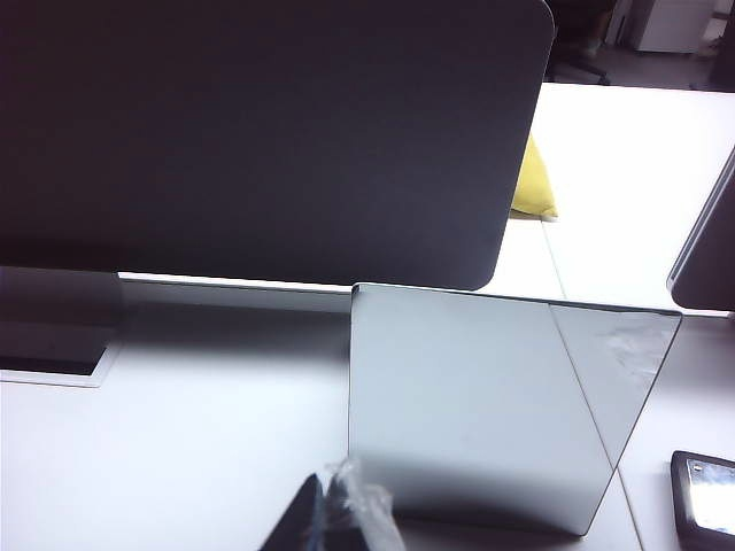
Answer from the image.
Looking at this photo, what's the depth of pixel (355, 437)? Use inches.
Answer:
15.2 inches
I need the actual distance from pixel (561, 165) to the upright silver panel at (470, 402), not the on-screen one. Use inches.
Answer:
25.9 inches
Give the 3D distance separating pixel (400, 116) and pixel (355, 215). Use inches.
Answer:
4.6 inches
